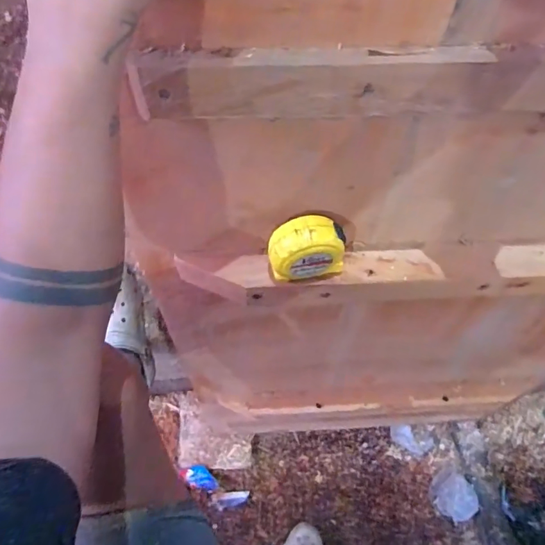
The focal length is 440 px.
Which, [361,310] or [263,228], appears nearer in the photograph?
[263,228]

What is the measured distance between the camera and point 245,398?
0.929 metres

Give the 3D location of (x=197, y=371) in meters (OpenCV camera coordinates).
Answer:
(-0.139, 0.185, 0.821)

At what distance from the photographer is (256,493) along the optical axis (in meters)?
1.294

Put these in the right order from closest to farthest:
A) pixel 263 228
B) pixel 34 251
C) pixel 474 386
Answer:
pixel 34 251 < pixel 263 228 < pixel 474 386

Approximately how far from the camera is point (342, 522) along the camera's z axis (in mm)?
1304

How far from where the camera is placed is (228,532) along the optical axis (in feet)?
4.122

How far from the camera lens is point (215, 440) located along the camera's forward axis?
1.284 m

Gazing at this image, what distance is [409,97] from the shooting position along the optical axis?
12.79 inches

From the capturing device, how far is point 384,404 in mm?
963

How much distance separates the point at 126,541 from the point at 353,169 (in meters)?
0.377

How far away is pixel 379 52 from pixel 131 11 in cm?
16.3

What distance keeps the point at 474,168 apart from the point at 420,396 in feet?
2.197

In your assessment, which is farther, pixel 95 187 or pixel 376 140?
pixel 376 140

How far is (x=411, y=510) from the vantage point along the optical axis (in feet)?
4.310

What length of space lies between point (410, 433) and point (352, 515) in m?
0.300

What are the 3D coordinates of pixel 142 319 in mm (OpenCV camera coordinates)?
(-230, 83, 779)

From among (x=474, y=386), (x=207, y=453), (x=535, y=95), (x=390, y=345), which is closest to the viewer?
(x=535, y=95)

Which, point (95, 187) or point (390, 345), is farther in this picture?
point (390, 345)

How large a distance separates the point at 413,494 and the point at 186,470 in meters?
0.685

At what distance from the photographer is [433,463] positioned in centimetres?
134.6

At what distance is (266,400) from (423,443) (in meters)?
0.678

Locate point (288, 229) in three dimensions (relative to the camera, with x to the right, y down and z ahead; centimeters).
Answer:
(1.6, -4.2, 43.2)
